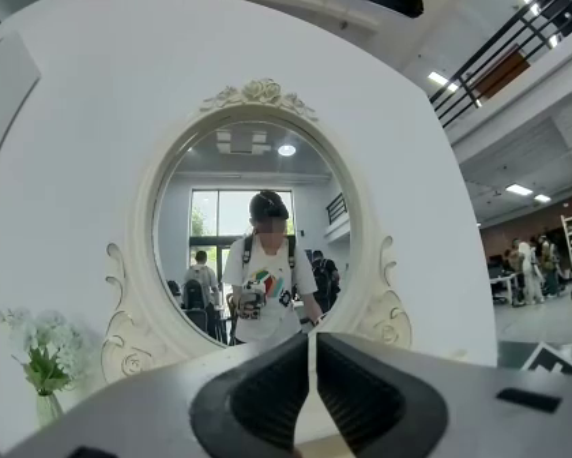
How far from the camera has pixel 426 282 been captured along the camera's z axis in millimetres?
486

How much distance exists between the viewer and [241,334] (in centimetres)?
38.6

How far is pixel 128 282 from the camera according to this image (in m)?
0.336

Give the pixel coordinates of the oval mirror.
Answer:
(252, 228)

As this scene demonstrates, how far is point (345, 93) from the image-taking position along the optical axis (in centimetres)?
62.8

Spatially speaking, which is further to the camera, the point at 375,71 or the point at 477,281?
the point at 375,71

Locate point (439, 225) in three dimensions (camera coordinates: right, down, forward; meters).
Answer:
(0.502, -0.012, 0.566)

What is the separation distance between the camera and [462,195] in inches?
26.23

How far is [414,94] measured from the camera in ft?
2.661

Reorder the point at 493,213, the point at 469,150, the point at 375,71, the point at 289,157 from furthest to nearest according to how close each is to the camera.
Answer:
the point at 493,213 → the point at 469,150 → the point at 375,71 → the point at 289,157

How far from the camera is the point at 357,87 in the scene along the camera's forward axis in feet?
2.179

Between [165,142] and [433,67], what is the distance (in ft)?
16.681

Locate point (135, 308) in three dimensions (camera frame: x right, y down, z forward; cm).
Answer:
(-28.3, 14.6, 32.8)

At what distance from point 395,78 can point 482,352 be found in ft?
4.188

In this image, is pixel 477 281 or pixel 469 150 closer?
pixel 477 281

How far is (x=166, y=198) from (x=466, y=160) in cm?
303.5

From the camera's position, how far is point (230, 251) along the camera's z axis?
0.438 metres

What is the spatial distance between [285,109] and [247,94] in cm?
10.7
